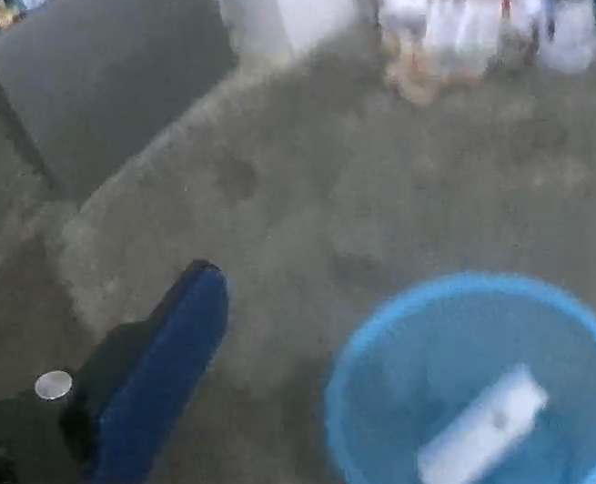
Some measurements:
What's farther from the viewpoint: the point at (453, 35) or the point at (571, 167)?
Answer: point at (453, 35)
What distance is there between the point at (350, 144) and the point at (571, 167), in mm?
Answer: 428
hey which is further back, the point at (309, 231) or the point at (318, 136)
Answer: point at (318, 136)
Give me the depth of the point at (500, 38). Report lengths in mm.
Answer: 1075
Using depth, how far is the point at (197, 216) from the point at (318, 136), in mm?
Answer: 298
I want to know how far the point at (197, 216) is from the camera. Report lengths in mm.
Answer: 1081
So is the point at (350, 144) further from the camera than 2000 mm, would you say?
Answer: no
